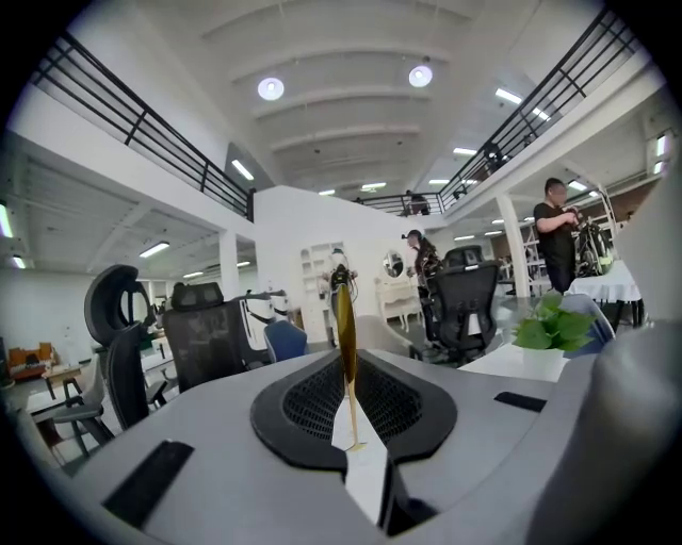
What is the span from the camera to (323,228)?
3236 mm

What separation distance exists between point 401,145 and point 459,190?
2.711 m

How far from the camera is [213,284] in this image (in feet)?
2.886

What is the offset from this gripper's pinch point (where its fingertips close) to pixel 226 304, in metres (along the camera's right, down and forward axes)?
(-0.770, 0.162, 0.782)

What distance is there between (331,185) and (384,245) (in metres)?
5.013

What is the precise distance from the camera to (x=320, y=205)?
3.311 m

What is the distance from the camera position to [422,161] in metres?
5.295

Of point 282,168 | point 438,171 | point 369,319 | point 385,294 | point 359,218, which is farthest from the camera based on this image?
point 438,171

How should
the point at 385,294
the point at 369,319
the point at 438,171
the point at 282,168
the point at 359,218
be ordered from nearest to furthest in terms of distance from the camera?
the point at 369,319 → the point at 385,294 → the point at 359,218 → the point at 282,168 → the point at 438,171

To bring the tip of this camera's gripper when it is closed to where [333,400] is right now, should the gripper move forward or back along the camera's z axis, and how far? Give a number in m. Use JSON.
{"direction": "back", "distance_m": 0.029}

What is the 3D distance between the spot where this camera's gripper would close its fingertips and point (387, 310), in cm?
294.7

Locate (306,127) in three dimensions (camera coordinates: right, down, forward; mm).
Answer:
(-1166, -4380, 3841)

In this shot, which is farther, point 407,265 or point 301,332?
point 407,265

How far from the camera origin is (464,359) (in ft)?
3.373

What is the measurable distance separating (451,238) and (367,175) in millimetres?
4440

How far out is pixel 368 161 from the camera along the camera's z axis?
5.641m

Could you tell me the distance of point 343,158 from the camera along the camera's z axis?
5326 mm

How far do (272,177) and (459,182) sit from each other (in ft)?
19.202

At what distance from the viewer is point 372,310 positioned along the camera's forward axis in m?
3.088

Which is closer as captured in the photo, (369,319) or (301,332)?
(369,319)

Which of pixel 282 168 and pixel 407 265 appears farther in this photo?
pixel 282 168

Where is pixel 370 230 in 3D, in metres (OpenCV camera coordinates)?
(0.526, -0.857, 3.265)

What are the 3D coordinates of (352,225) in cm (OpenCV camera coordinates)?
(15.0, -96.6, 326.2)

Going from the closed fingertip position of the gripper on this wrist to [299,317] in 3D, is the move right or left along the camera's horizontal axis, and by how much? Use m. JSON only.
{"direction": "left", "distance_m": 0.786}

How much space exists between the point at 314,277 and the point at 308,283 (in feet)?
0.581

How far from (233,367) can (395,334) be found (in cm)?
101.6

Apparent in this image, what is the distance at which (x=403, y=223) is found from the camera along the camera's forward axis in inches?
131.27
